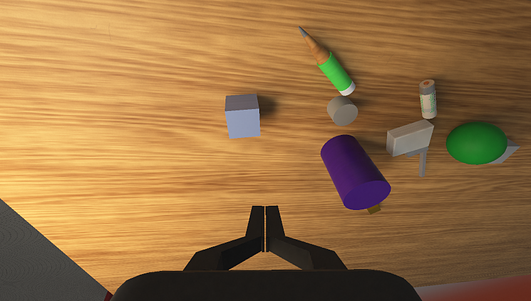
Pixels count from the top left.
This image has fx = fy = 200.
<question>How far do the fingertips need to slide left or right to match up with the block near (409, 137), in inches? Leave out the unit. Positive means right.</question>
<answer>7.3</answer>
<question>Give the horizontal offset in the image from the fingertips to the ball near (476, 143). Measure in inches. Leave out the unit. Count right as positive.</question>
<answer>10.2</answer>
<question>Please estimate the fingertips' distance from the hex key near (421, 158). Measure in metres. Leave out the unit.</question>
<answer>0.313</answer>
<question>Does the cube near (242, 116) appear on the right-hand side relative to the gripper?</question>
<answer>No</answer>
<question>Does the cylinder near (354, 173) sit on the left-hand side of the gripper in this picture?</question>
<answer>No</answer>
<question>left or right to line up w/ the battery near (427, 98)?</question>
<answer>right</answer>
